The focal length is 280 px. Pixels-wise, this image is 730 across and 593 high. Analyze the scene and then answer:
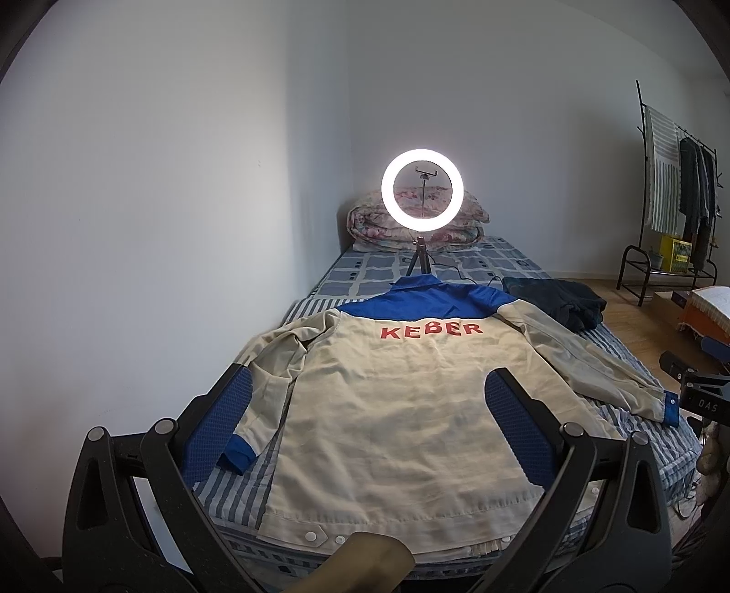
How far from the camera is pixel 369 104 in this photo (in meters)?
1.616

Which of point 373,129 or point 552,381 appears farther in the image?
point 373,129

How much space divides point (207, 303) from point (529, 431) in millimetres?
544

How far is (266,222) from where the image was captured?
0.704 metres

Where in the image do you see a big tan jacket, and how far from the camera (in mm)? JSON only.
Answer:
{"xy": [397, 401], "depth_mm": 488}

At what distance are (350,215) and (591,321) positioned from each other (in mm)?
1234

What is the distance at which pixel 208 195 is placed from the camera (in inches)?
17.91

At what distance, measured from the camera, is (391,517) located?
270 mm

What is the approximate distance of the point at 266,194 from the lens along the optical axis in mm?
693

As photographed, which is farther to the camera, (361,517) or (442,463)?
(442,463)

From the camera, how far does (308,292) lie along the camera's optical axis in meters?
1.072

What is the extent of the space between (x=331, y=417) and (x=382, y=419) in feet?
0.303

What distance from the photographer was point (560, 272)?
1.905m

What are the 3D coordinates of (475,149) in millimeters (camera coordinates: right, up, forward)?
(759, 956, 1671)

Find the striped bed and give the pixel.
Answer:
(318, 306)

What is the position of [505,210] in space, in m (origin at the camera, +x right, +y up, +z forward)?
(1.012, 0.556, 1.802)

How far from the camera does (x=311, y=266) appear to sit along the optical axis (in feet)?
3.633

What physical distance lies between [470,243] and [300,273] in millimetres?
1024
